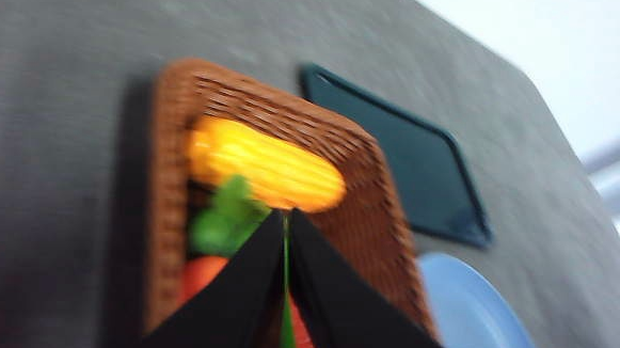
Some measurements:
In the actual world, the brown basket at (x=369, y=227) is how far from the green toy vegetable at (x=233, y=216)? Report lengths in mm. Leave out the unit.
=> 138
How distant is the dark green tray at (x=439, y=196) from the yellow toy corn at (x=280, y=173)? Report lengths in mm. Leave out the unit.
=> 295
